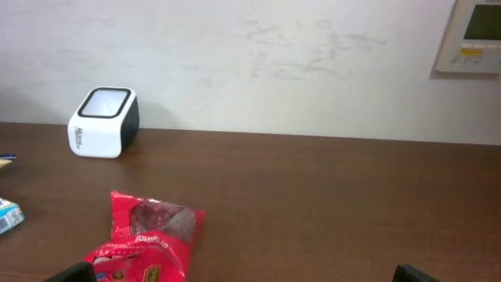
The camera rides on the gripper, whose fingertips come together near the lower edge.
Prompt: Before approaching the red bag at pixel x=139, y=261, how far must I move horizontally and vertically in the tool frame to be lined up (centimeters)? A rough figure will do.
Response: Left: 9 cm; down: 12 cm.

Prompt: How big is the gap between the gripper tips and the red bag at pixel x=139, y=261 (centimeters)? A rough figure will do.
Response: 20 cm.

